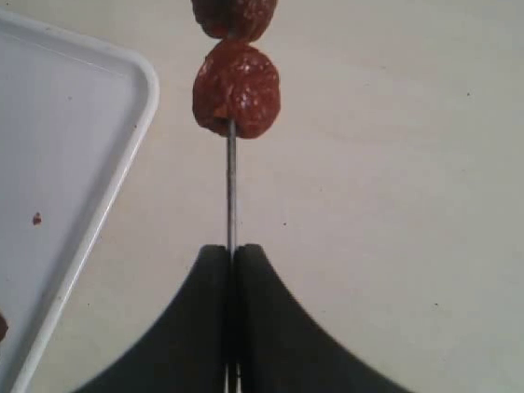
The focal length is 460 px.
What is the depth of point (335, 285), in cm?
22.3
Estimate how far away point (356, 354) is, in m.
0.213
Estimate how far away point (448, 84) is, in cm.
23.6
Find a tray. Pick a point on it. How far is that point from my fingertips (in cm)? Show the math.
Where the fingertips would meet: pixel (233, 279), depth ≈ 12.0 cm
Tray: pixel (70, 133), depth ≈ 28.3 cm
Forward = object depth − fingertip depth = 28.3 − 12.0 = 16.3 cm
Right of the fingertips ≈ -9.8 cm
Down from the fingertips ≈ -4.4 cm
Distance = √(forward² + right² + down²) = √(16.3² + (-9.8)² + (-4.4)²) = 19.5 cm
